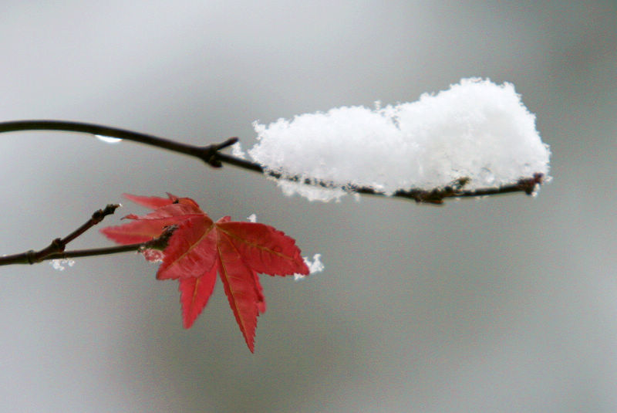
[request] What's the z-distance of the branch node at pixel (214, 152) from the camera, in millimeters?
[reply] 102
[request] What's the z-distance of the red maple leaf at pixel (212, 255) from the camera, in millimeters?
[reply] 127
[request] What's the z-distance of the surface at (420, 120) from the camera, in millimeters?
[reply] 115
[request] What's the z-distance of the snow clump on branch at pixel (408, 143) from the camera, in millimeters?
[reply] 114
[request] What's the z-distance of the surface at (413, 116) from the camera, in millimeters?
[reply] 117
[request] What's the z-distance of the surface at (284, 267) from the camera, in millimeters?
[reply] 126
